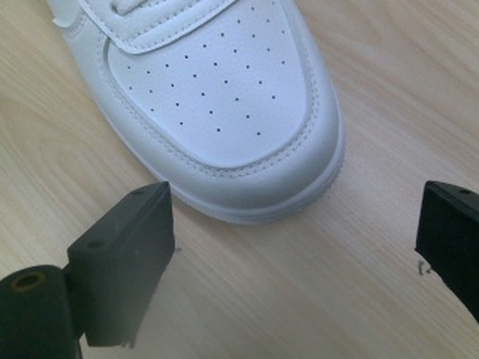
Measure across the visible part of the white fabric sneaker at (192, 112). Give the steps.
Physical size ≈ 10.0 cm
Opposite edges: (102, 112), (339, 112)
Size in pixels = 339 - 102 = 237 px
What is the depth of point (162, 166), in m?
0.13
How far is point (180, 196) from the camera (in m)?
0.15
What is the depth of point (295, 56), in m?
0.12
